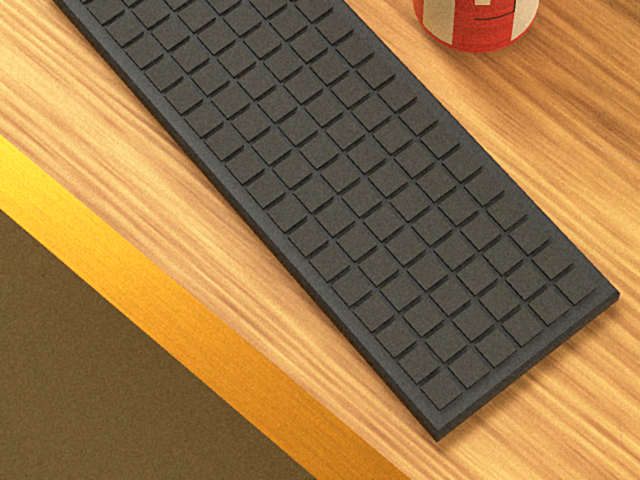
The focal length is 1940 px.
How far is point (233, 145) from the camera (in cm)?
109.4
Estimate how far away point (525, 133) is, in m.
1.112
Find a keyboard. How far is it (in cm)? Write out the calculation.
Location: (358, 189)
Edges: (248, 225), (417, 79)
Size in the image = sqrt((417 - 248)^2 + (225 - 79)^2) = 223 px
Physical size: about 13.1 cm
Distance = focal length * physical size / size in the image = 1940 * 13.1 / 223 = 114.0 cm
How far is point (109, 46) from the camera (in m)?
1.126
